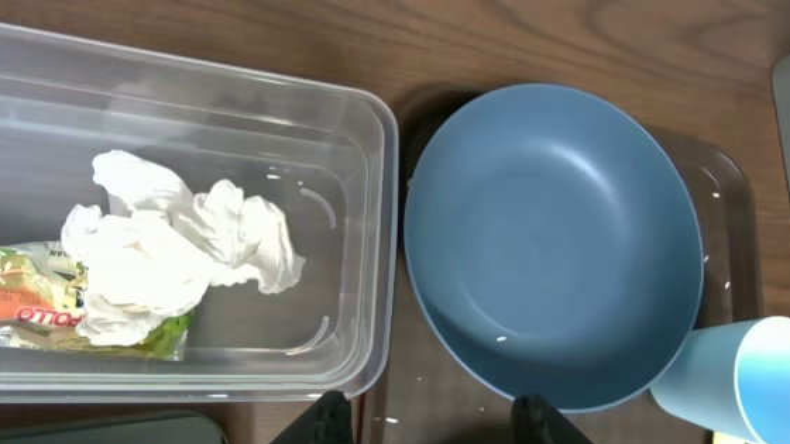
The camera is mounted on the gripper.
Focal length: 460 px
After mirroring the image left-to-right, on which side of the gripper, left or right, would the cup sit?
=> left
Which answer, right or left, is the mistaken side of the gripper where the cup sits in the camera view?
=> left
